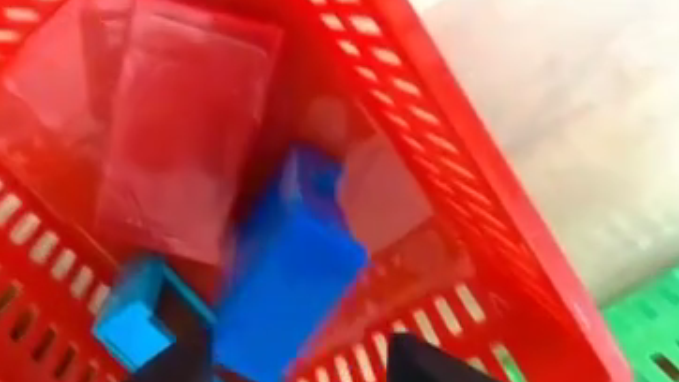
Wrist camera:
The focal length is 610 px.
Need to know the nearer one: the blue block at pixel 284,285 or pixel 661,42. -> the blue block at pixel 284,285
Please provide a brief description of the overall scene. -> The photo looks into a red plastic basket with slotted sides, which holds a blue object, a lighter blue item and a flat, reddish, translucent-looking packet. A pale surface lies outside the basket, and part of a green slotted object is visible at the right edge. The image is somewhat blurred.
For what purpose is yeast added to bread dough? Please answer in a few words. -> To make the dough rise.
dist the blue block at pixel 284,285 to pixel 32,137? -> about 8.4 centimeters
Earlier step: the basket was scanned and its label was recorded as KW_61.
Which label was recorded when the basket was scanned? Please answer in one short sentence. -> The recorded label was KW_61.
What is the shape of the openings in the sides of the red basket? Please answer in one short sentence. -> The openings are elongated slots.
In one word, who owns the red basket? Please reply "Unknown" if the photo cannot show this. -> Unknown
